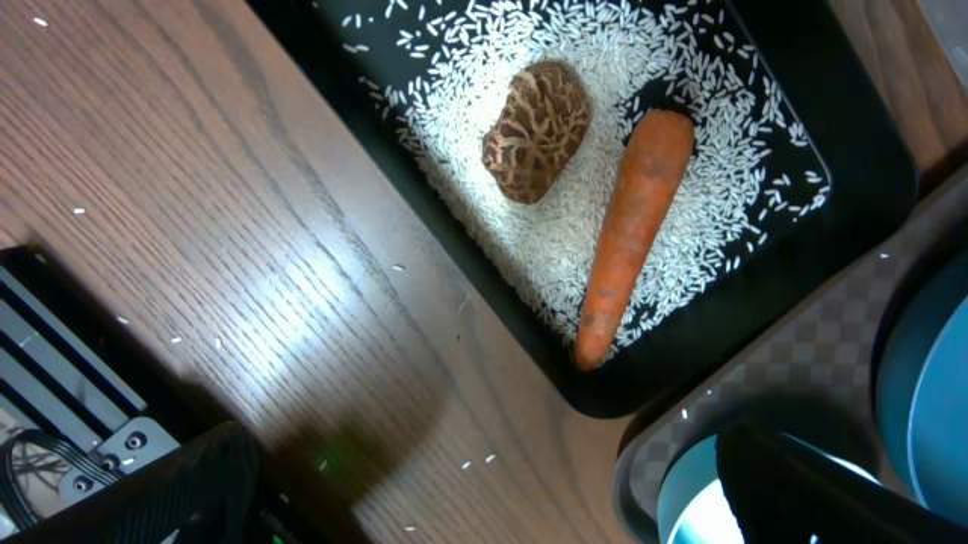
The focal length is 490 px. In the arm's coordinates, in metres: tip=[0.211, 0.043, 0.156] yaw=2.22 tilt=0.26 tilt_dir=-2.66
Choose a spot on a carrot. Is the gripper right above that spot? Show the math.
Carrot: pixel (660, 144)
Spot straight below the gripper: (472, 275)
Gap right in the image: about 0.083 m
Gap up in the image: about 0.066 m
Image right, in the arm's axes = (cos(yaw), sin(yaw)) = (cos(2.22), sin(2.22)) = (-0.605, 0.797)
Image up, in the arm's axes = (-sin(yaw), cos(yaw)) = (-0.797, -0.605)
Move = gap right * image right + gap up * image up = 0.083 * (-0.605, 0.797) + 0.066 * (-0.797, -0.605) = (-0.103, 0.026) m
Target = tip + move = (0.211, 0.043) + (-0.103, 0.026) = (0.108, 0.069) m
Distance to move = sqrt((-0.103)^2 + 0.026^2) = 0.106 m
Lined up (within 0.02 m)? 0.106 >= 0.02, so no
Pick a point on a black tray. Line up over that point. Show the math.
Black tray: pixel (646, 378)
Spot straight below the gripper: (472, 275)
Gap right in the image: about 0.093 m
Gap up in the image: about -0.054 m
Image right, in the arm's axes = (cos(yaw), sin(yaw)) = (cos(2.22), sin(2.22)) = (-0.605, 0.797)
Image up, in the arm's axes = (-sin(yaw), cos(yaw)) = (-0.797, -0.605)
Move = gap right * image right + gap up * image up = 0.093 * (-0.605, 0.797) + (-0.054) * (-0.797, -0.605) = (-0.013, 0.107) m
Target = tip + move = (0.211, 0.043) + (-0.013, 0.107) = (0.198, 0.150) m
Distance to move = sqrt((-0.013)^2 + 0.107^2) = 0.108 m
Already lined up (within 0.02 m)? 0.108 >= 0.02, so no
